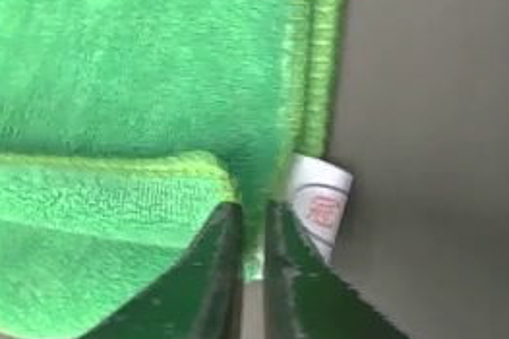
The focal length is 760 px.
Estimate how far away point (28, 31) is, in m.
0.22
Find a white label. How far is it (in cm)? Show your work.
Position in the image: (318, 204)
Endpoints: (284, 198), (341, 215)
Size in pixels = sqrt((341 - 284)**2 + (215 - 198)**2) = 59 px
Real size ~ 1.3 cm
Distance from the camera = focal length * real size / size in pixels = 760 * 1.3 / 59 = 16.7 cm
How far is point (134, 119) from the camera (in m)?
0.19
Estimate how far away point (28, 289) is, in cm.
20.8
